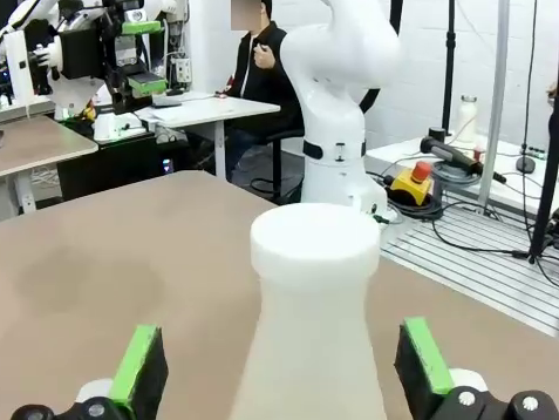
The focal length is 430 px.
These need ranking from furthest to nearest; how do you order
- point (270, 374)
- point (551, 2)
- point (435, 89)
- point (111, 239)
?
point (435, 89) → point (551, 2) → point (111, 239) → point (270, 374)

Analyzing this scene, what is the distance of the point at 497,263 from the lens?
71.1 cm

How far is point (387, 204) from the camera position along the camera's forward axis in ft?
2.964

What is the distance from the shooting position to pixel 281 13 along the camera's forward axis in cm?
335.3

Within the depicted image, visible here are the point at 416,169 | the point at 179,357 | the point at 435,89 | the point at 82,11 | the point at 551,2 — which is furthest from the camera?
the point at 435,89

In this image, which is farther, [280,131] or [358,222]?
[280,131]

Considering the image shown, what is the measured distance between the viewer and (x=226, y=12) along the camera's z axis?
386.3 centimetres

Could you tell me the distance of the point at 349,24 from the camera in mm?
613

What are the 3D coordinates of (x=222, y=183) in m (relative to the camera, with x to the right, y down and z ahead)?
(-0.098, -0.045, 0.717)

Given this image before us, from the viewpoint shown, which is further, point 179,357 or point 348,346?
point 179,357

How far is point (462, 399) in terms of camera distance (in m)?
0.094

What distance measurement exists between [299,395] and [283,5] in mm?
3637

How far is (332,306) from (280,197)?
2671mm

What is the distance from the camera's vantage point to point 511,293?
0.625 metres

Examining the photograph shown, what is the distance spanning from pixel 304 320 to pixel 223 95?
2216mm

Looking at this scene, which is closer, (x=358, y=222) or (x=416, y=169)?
(x=358, y=222)

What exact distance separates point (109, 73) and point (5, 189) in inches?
145.68

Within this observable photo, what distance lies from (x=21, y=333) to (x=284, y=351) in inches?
12.51

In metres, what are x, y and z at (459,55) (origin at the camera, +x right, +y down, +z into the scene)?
(1.098, -0.941, 2.307)

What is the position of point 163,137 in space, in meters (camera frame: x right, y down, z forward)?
(-0.752, -0.468, 2.653)

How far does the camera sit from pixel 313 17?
3.130m

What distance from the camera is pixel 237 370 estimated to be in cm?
31.9

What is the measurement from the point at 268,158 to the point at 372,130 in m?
0.885
